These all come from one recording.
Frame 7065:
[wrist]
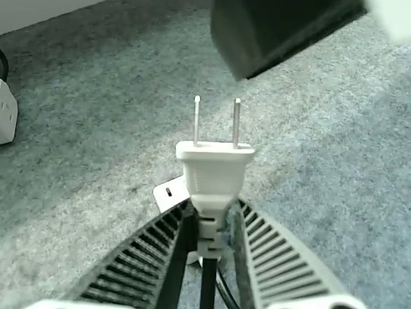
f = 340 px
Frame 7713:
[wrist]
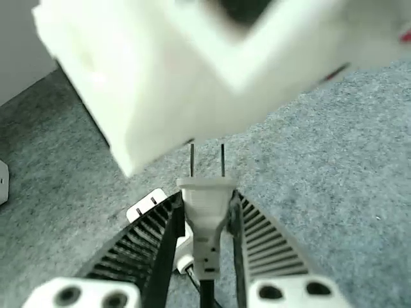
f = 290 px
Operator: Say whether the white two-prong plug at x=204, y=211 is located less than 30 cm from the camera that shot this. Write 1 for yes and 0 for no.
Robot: 1
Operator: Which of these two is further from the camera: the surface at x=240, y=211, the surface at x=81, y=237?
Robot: the surface at x=81, y=237
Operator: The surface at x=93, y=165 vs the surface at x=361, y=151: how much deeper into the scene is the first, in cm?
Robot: around 4.3 cm
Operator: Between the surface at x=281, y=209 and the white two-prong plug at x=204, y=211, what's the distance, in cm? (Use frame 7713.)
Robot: around 9.6 cm
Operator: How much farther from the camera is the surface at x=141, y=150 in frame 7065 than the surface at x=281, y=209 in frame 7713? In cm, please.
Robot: 6.3 cm
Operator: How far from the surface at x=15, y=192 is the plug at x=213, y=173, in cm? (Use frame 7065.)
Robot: around 17.5 cm
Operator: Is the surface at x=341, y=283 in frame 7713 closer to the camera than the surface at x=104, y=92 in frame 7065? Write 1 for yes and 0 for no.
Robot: 1
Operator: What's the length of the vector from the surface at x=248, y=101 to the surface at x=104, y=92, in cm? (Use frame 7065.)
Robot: around 12.9 cm
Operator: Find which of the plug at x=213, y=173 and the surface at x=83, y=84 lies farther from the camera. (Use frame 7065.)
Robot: the surface at x=83, y=84
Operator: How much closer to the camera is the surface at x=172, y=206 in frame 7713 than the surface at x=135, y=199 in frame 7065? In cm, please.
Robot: 11.6 cm
